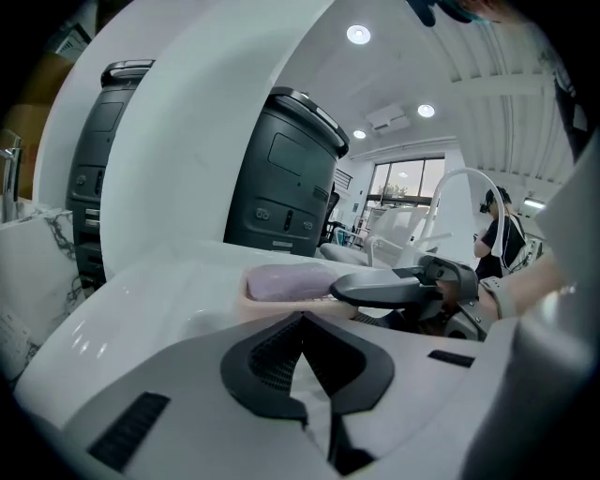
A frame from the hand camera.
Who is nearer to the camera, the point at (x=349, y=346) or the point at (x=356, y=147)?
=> Checking the point at (x=349, y=346) against the point at (x=356, y=147), the one with less depth is the point at (x=349, y=346).
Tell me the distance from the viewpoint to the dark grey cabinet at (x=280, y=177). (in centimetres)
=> The range from the camera to the dark grey cabinet at (x=280, y=177) is 51 centimetres.
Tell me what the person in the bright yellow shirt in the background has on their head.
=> The person in the background is wearing a dark shirt, not a bright yellow one, and has a dark headset or cap on their head.
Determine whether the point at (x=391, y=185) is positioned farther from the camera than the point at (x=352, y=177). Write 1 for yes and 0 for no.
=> 0
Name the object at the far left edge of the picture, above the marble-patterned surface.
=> A metal faucet
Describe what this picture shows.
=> A fisheye view from a gripper shows its black jaws in front of a purple bar in a pale pink dish on a glossy white surface, with another gripper-like device beside it and a bright white room with people behind.
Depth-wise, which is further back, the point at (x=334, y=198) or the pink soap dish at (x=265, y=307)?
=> Between the point at (x=334, y=198) and the pink soap dish at (x=265, y=307), the object deeper in the scene is the point at (x=334, y=198).
